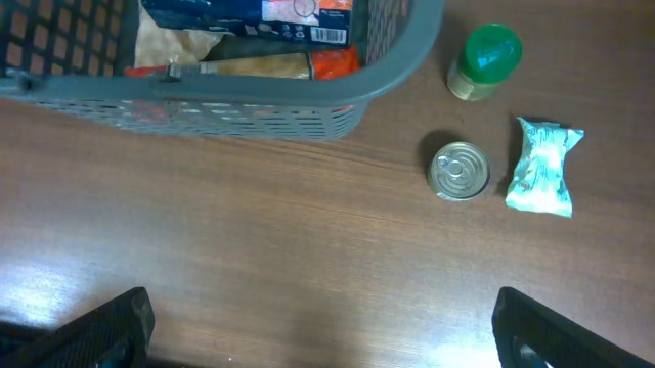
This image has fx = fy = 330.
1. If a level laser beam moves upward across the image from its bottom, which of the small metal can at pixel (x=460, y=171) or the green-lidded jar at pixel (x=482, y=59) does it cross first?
the small metal can
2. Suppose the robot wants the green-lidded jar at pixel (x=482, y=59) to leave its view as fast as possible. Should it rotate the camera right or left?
left
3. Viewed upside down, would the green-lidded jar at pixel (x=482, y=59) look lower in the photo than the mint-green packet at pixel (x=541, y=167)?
yes
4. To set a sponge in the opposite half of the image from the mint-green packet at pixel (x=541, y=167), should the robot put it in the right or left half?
left
